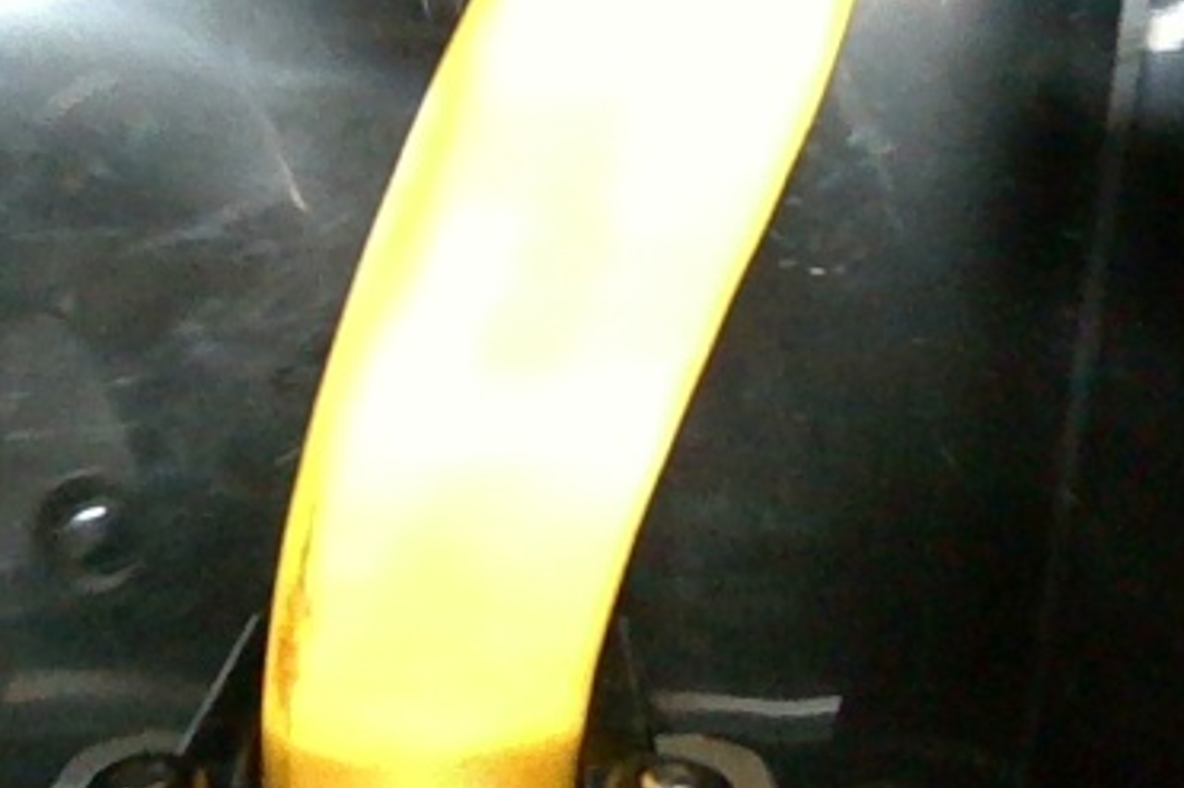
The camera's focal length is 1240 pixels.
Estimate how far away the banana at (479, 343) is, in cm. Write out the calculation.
Real span ≈ 3.5 cm
Edge pixels: (344, 302), (686, 407)
Span in the image = √((686 - 344)² + (407 - 302)²) = 358 px
Depth = focal length × real span / span in the image = 1240 × 3.5 / 358 = 12.1 cm
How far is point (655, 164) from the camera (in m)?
0.12
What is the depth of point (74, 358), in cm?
18.4
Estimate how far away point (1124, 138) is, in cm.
17.7
